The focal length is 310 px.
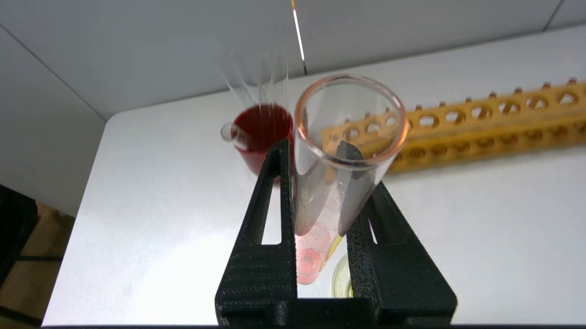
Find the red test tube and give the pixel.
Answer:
[320, 201]

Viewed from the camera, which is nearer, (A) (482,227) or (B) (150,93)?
(A) (482,227)

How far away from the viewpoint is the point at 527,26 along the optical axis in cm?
49.9

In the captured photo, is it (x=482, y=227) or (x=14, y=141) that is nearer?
(x=482, y=227)

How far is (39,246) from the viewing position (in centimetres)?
145.7

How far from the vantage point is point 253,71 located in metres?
0.541

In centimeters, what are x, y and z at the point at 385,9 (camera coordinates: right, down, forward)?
(13.8, -23.1, 45.7)

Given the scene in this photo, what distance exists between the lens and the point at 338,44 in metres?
0.505

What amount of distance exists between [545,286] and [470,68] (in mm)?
328

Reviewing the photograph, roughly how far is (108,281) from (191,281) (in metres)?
0.125

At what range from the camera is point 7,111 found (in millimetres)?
568

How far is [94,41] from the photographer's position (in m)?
0.462

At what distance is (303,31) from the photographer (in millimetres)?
480

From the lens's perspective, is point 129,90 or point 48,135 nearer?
point 129,90

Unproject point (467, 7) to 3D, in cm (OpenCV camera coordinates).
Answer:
(26.4, -23.8, 46.3)

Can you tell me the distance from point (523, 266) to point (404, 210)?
13.5 cm

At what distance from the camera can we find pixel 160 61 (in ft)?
1.660

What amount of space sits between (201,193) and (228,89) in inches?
8.37
